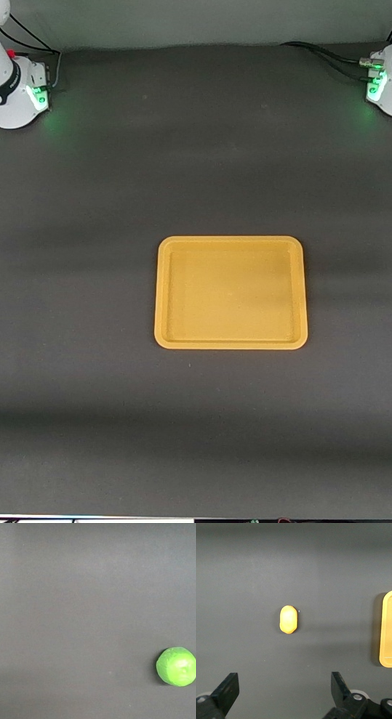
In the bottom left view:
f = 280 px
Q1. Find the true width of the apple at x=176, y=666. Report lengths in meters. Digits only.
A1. 0.077

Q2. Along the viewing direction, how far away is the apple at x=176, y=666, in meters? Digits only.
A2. 0.510

